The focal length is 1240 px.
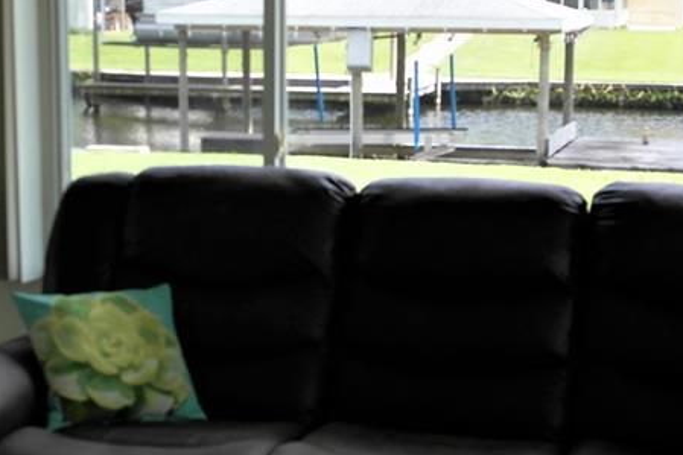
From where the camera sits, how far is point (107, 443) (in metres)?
2.76

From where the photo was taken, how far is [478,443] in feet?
9.26

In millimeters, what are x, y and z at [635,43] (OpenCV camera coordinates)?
(796, -499, 3327)

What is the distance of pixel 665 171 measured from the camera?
3.40 meters

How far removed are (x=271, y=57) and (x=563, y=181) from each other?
0.91 meters

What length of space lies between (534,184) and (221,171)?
826mm

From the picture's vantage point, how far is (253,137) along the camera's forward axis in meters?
3.70

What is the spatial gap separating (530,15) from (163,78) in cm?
111

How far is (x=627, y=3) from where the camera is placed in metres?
3.32

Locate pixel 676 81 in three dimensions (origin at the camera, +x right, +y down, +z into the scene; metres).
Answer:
(0.91, -0.40, 3.33)

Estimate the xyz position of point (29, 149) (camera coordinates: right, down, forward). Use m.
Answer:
(-0.93, -0.23, 3.73)

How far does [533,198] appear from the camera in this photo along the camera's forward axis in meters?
3.01

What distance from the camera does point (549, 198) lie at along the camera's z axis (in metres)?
3.00

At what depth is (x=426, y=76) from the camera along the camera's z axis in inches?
140

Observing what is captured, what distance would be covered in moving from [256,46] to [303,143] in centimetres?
32

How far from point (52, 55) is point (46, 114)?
180mm

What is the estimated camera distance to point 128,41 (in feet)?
12.2

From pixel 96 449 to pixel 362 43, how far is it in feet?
4.73
